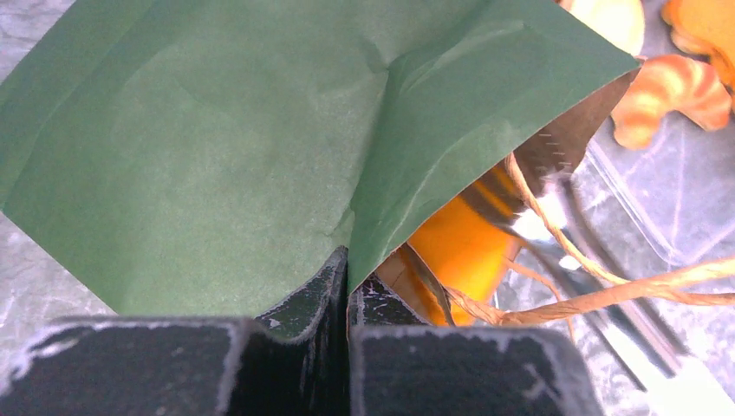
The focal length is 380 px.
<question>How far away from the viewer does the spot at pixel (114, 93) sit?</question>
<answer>200 mm</answer>
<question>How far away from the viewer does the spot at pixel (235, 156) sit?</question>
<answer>194 mm</answer>
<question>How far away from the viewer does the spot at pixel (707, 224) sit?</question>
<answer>347 mm</answer>
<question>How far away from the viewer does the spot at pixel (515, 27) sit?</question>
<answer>135 mm</answer>
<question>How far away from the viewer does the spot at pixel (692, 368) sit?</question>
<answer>324 mm</answer>
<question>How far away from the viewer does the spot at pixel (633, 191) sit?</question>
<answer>344 mm</answer>
